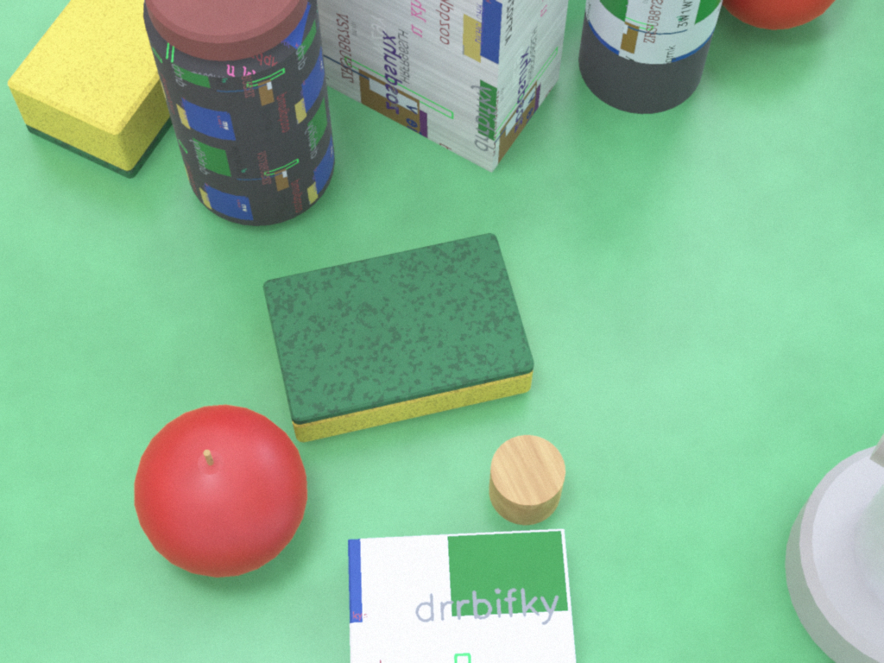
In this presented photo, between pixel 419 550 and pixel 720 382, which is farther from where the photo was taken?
pixel 720 382

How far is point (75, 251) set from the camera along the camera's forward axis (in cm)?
67.6

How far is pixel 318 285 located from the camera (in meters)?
0.639

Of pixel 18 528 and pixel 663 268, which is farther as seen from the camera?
pixel 663 268

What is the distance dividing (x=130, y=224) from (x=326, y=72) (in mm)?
116

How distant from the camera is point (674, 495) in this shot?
2.053 ft

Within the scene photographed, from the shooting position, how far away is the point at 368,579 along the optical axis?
0.582 m

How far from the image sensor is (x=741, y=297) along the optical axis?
666 mm

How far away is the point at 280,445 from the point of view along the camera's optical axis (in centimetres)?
58.1

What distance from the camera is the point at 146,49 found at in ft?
2.216

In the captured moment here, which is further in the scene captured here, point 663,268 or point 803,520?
point 663,268

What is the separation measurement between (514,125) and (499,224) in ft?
0.152

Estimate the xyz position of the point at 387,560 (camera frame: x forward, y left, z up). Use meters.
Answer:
(0.585, 0.021, -0.089)

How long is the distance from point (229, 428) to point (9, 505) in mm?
116

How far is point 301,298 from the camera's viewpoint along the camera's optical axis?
63.6 cm

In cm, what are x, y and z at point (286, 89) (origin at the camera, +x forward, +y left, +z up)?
(59.2, 6.2, 9.6)

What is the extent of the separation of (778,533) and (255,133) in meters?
0.270
